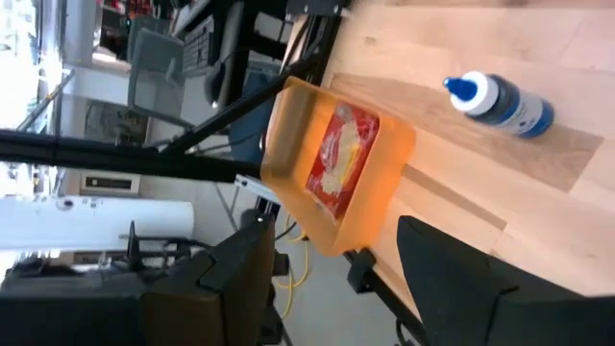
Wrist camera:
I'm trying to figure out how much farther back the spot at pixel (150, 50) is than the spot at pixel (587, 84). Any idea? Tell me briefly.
Roughly 53.8 inches.
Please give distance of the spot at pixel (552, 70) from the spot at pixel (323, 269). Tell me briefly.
The distance is about 67.0 inches.
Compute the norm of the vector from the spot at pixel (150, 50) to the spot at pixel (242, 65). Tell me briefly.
About 40.8 inches apart.
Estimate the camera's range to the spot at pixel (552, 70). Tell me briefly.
The depth is 10.1 inches.
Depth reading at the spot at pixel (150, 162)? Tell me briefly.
Roughly 18.9 inches.
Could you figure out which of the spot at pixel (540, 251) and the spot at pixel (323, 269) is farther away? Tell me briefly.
the spot at pixel (323, 269)
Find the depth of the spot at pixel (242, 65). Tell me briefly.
It's 33.8 inches away.
